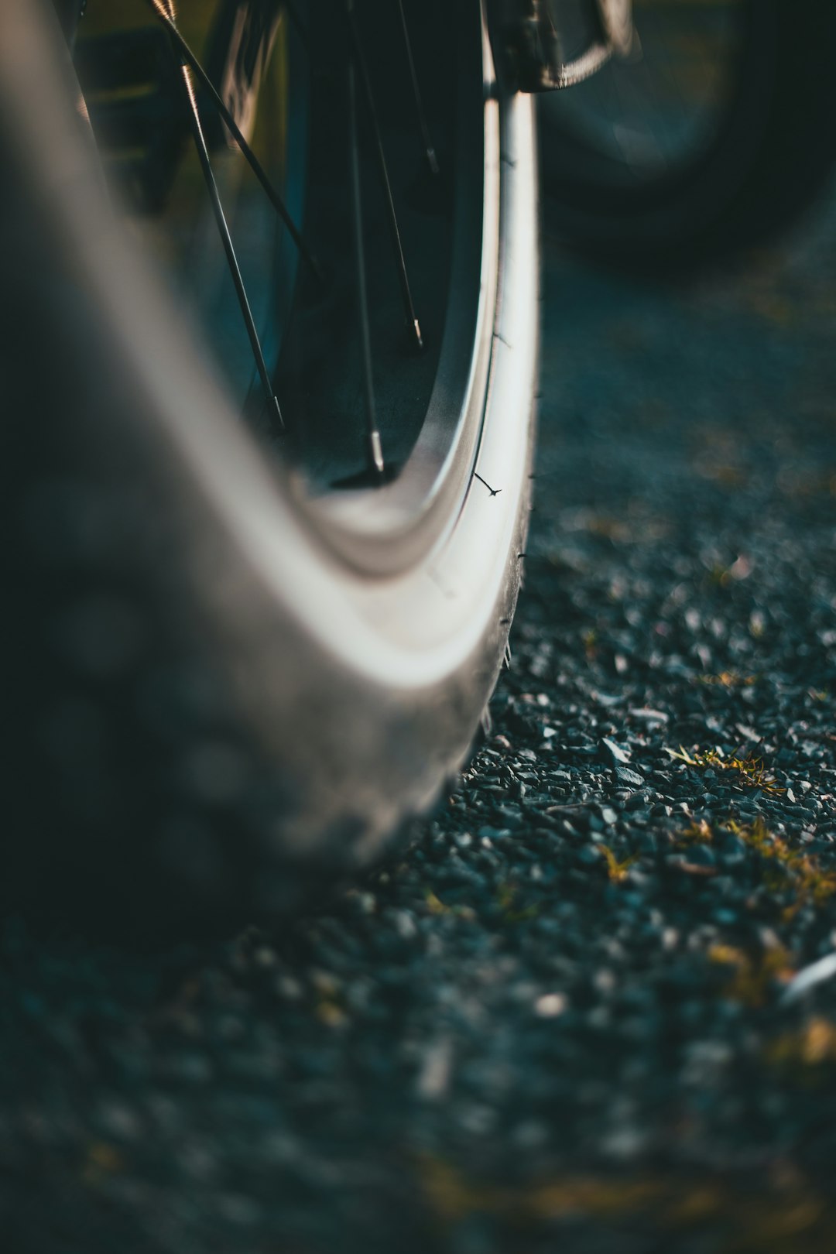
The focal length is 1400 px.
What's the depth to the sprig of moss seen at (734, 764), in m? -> That's 0.522 m.
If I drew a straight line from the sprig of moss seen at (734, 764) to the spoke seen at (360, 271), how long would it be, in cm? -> Close to 22.6 cm.
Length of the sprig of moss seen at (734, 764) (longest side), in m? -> Estimated 0.047 m.
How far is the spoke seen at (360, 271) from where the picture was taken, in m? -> Approximately 0.492 m.
